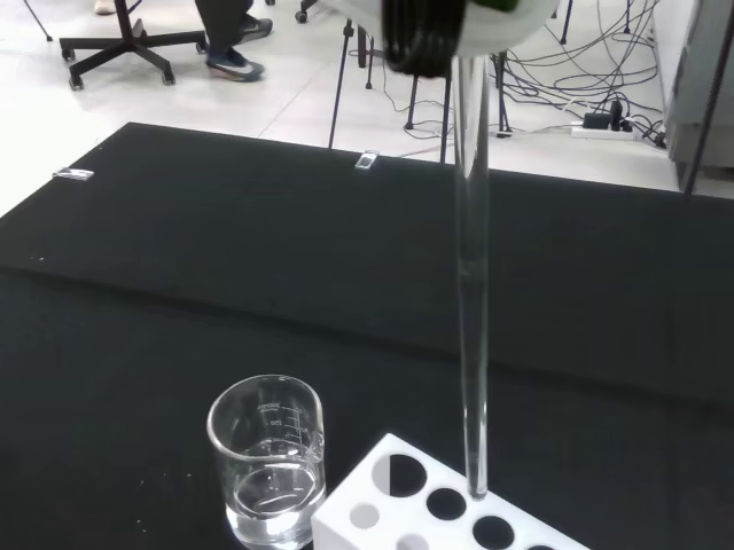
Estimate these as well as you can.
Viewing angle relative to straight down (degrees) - 53 degrees
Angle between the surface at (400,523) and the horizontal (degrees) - 3 degrees
